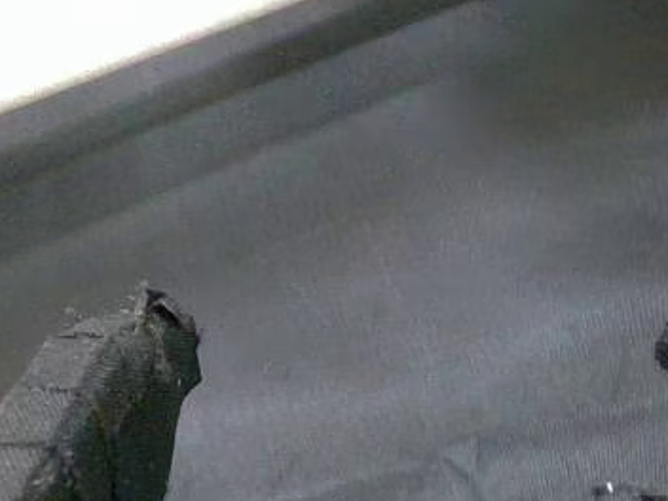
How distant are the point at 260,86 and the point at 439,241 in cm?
9.4

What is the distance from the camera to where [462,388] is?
8.15 inches

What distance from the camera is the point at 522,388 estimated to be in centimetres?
20.4

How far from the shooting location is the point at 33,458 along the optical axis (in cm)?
6.9

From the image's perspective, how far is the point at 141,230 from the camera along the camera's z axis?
254 mm

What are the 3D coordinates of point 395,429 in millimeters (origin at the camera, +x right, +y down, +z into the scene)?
(16, 47, 203)

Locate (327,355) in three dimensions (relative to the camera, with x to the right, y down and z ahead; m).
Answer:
(-0.002, 0.029, 0.218)

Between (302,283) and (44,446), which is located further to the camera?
(302,283)

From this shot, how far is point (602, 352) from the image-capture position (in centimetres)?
20.7

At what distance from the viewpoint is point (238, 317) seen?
0.230 meters

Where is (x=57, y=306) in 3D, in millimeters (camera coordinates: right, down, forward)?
(-84, 17, 243)

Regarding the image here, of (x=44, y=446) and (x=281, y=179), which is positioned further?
(x=281, y=179)

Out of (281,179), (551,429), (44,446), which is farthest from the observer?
(281,179)

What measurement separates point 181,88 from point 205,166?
0.040m

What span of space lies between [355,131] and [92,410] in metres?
0.199

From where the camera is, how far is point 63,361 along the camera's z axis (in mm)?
82

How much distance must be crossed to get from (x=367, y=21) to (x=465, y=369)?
0.147 metres

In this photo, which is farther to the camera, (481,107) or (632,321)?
(481,107)

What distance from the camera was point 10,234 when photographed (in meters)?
0.261

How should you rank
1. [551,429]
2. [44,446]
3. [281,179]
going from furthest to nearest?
[281,179] → [551,429] → [44,446]

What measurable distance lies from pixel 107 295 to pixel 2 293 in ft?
0.113

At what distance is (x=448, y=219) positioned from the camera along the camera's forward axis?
9.42 inches

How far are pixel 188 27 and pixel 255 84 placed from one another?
1.96 inches
